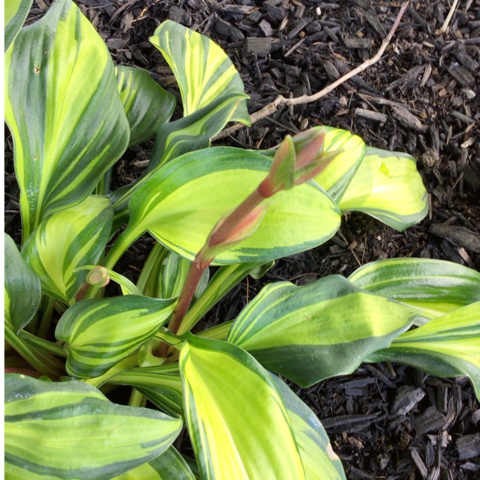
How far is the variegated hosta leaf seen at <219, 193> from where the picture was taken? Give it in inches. 17.1 in
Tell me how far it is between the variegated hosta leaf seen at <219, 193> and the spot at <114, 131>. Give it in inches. 3.6 in
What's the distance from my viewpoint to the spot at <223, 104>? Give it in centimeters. 46.6 cm
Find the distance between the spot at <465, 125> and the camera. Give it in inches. 25.6 in
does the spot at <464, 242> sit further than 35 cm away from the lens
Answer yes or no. yes
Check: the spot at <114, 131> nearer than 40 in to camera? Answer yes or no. yes
